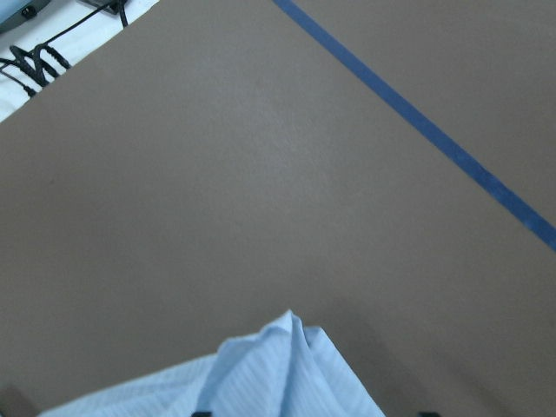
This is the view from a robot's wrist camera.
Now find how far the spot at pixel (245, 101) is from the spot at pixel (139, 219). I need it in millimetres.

108 millimetres.

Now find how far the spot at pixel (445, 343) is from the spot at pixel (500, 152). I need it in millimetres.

115 millimetres.

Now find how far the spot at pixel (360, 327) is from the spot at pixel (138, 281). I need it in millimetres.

137 millimetres.

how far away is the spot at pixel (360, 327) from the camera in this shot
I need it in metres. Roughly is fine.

0.22 metres.

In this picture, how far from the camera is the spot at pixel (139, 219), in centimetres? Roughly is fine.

26 centimetres.

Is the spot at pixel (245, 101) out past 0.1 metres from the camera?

Yes.

